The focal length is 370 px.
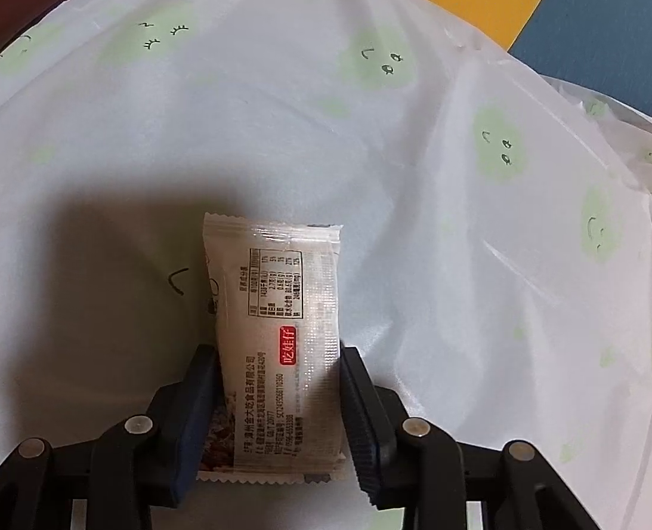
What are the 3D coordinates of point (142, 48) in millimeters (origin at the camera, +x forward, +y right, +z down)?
(154, -94, -117)

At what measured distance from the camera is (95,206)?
11.9 cm

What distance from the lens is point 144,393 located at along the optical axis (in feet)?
0.335

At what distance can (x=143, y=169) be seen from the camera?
13.0cm

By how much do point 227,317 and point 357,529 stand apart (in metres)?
0.087

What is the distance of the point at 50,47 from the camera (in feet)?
0.469

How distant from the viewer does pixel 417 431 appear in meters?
0.079

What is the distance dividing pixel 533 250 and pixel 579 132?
171mm

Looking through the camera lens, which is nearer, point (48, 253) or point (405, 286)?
point (48, 253)

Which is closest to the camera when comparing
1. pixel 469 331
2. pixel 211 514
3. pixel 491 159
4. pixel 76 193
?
pixel 211 514

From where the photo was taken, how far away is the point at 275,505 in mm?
100

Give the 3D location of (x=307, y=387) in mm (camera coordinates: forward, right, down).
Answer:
(107, -5, 37)

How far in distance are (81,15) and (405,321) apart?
26.2 centimetres

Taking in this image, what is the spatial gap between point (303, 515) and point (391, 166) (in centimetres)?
14.8

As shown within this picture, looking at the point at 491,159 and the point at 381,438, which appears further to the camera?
the point at 491,159

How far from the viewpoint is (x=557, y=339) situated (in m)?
0.160

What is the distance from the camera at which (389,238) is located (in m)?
0.150

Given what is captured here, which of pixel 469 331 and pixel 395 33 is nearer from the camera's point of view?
pixel 469 331

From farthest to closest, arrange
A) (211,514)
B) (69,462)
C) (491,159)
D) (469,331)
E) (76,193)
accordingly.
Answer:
(491,159), (469,331), (76,193), (211,514), (69,462)

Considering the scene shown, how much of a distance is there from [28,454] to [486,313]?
0.556ft

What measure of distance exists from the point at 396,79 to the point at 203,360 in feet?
0.596

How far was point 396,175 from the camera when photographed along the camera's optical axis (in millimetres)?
164

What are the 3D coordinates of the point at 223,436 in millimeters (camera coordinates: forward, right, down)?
(99, -30, 52)
